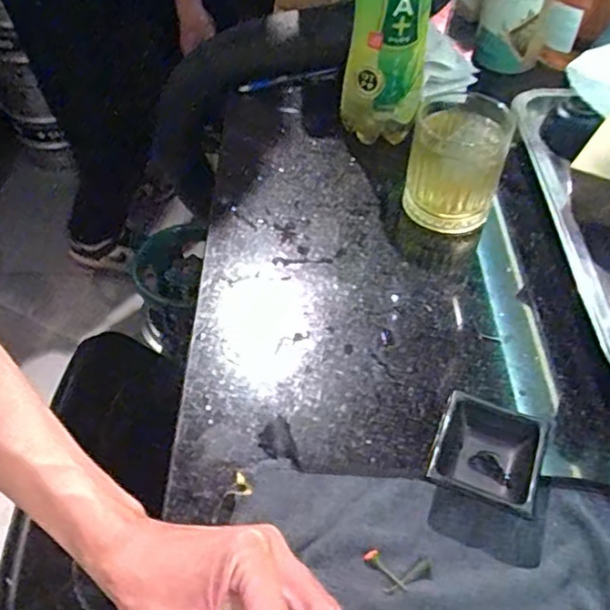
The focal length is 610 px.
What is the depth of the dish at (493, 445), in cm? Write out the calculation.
Edges: (436, 433), (541, 470)
Real size: about 7.4 cm
Size in the image = sqrt((541 - 436)^2 + (470 - 433)^2) = 111 px
Distance from the camera = focal length * real size / size in the image = 610 * 7.4 / 111 = 40.7 cm
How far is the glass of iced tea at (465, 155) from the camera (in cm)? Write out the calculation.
Edges: (475, 93), (433, 231)
Real size: about 13.4 cm
Size in the image = sqrt((475 - 433)^2 + (231 - 93)^2) = 144 px
Distance from the camera = focal length * real size / size in the image = 610 * 13.4 / 144 = 56.8 cm
